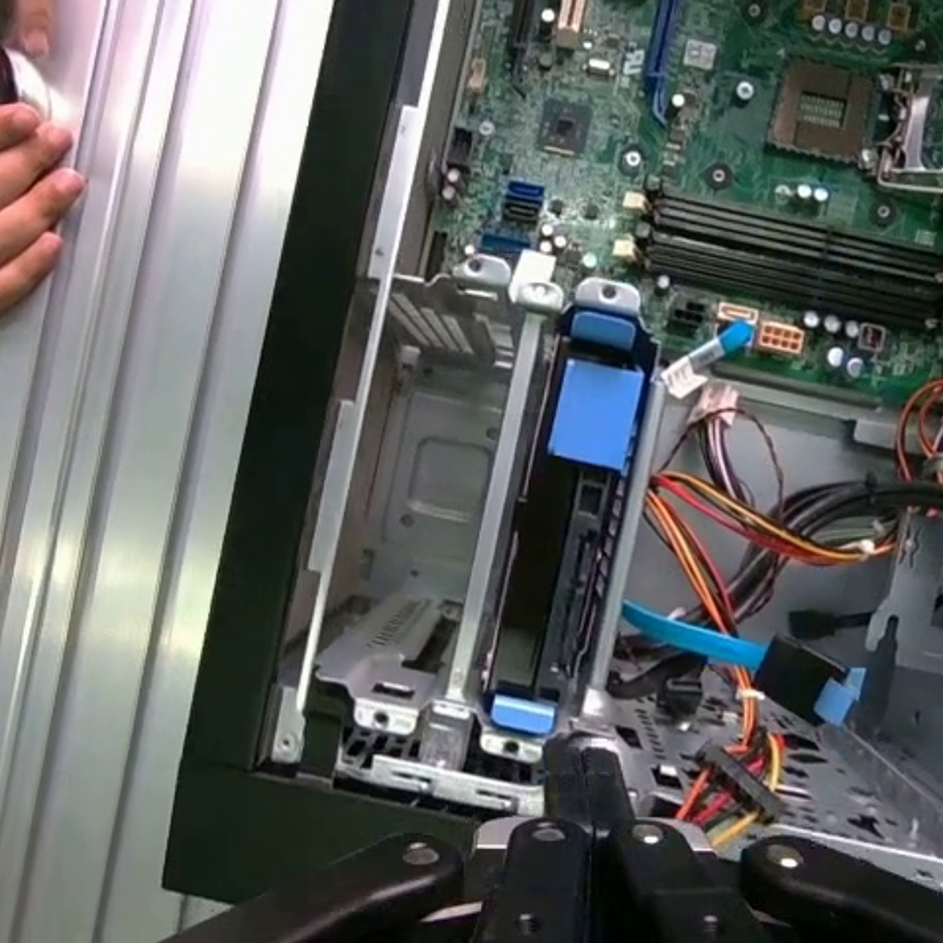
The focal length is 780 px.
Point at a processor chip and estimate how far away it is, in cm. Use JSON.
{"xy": [824, 99], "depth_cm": 34.0}
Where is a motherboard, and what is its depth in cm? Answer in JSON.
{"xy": [682, 148], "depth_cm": 34.2}
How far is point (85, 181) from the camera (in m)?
0.364
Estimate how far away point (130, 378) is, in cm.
36.8
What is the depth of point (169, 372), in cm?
36.8
